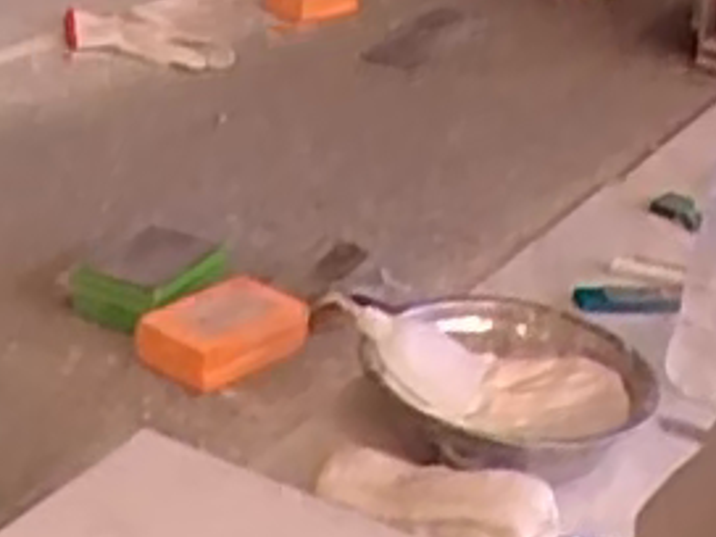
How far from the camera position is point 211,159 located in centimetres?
120.9

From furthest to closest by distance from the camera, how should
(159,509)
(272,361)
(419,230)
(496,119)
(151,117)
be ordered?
(496,119)
(151,117)
(419,230)
(272,361)
(159,509)

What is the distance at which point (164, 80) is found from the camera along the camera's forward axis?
137.0 cm

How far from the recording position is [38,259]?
1029mm

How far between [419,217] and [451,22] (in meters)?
0.555

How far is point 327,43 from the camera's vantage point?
1.563 metres

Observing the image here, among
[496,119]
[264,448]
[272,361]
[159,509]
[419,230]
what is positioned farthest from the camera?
[496,119]

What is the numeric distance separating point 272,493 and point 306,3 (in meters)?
0.954

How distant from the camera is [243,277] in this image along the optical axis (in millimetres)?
954

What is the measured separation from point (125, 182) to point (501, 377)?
404 millimetres

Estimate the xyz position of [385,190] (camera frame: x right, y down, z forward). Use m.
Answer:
(0.022, -0.062, 1.205)

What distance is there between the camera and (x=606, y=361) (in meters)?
0.881

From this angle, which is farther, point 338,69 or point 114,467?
point 338,69

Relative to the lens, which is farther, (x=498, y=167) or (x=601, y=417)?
(x=498, y=167)

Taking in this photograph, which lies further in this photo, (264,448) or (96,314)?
(96,314)

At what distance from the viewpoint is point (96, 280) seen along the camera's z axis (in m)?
0.929

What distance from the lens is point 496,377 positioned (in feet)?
2.862

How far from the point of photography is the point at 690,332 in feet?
3.067

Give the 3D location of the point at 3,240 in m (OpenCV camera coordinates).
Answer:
(-0.245, -0.019, 1.047)

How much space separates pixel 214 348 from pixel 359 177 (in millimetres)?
359

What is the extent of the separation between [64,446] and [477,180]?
529mm

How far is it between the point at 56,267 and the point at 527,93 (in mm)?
640

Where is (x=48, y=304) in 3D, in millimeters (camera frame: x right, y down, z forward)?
(-199, 23, 969)
